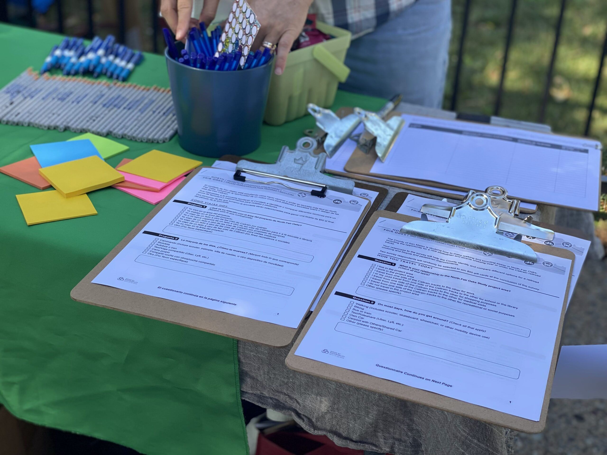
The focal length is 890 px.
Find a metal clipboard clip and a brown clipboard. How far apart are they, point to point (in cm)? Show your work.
Metal clipboard clip: pixel (480, 225), depth ≈ 106.0 cm
Brown clipboard: pixel (186, 309), depth ≈ 97.4 cm
Difference in the image plane ≈ 35.2 cm
Depth difference = 106.0 − 97.4 = 8.6 cm
Total distance = √(difference in the image plane² + depth difference²) = √(35.2² + 8.6²) = 36.2 cm
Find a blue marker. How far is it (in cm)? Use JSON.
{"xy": [90, 54], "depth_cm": 150.2}
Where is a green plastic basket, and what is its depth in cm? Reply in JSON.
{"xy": [308, 77], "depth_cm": 136.1}
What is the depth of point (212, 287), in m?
0.995
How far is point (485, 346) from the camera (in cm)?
93.7
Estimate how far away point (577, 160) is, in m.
1.268
